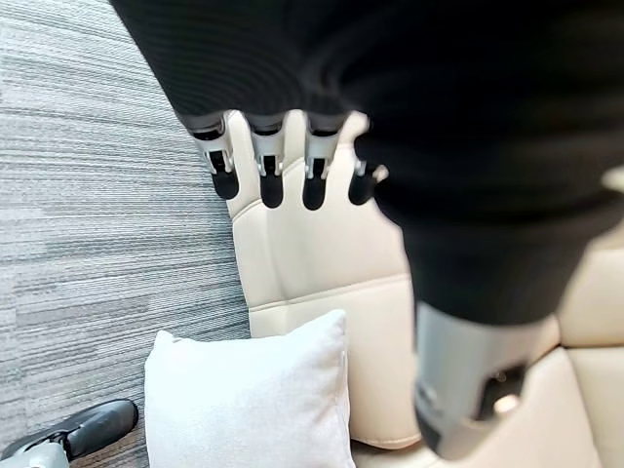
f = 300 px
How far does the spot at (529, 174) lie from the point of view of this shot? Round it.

2 inches

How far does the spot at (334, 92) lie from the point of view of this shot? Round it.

3 inches

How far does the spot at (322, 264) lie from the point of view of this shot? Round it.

17 inches

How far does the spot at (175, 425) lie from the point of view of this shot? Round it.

16 inches

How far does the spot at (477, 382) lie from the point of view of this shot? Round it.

3 inches

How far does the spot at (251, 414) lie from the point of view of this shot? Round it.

14 inches

